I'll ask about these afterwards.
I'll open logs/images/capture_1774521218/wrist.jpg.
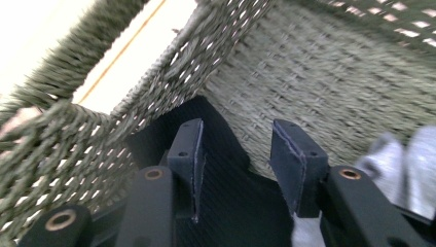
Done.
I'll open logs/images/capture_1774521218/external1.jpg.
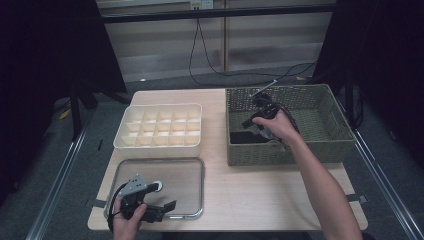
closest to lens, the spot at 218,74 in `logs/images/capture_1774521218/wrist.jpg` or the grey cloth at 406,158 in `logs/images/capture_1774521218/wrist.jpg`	grey cloth at 406,158 in `logs/images/capture_1774521218/wrist.jpg`
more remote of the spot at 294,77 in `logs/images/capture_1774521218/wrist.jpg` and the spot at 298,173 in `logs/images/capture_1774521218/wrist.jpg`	spot at 294,77 in `logs/images/capture_1774521218/wrist.jpg`
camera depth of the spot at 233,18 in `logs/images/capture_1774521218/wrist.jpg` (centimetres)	15.6
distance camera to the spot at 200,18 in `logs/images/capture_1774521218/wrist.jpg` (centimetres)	13.0
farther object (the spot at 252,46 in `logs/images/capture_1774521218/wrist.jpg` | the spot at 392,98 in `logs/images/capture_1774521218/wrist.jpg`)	spot at 252,46 in `logs/images/capture_1774521218/wrist.jpg`
